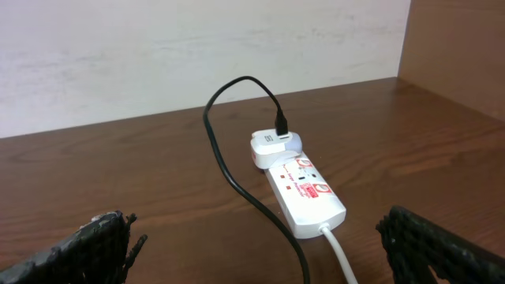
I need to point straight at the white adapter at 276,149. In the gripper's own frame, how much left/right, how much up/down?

right 33 mm, down 81 mm

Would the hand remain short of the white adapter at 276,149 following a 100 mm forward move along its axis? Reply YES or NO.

YES

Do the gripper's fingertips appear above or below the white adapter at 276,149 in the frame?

below

